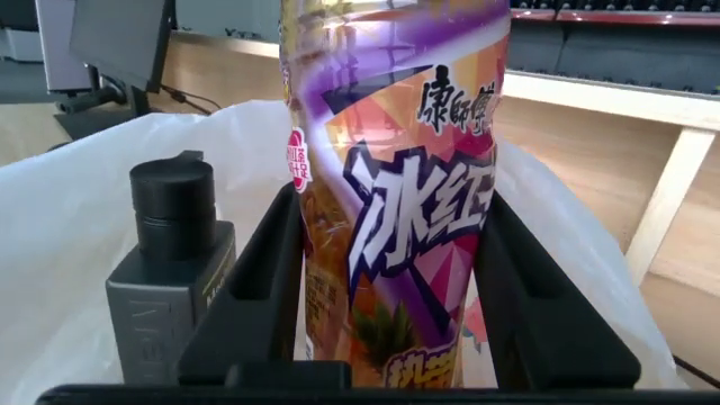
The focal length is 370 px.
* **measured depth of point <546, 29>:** 1.608 meters.
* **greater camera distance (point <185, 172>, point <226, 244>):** Point <226, 244>.
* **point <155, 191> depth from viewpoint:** 0.128 meters.
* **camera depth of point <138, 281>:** 0.129 meters.
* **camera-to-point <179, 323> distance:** 0.134 meters.
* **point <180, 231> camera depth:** 0.136 meters.
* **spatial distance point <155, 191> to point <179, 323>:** 0.049 meters.
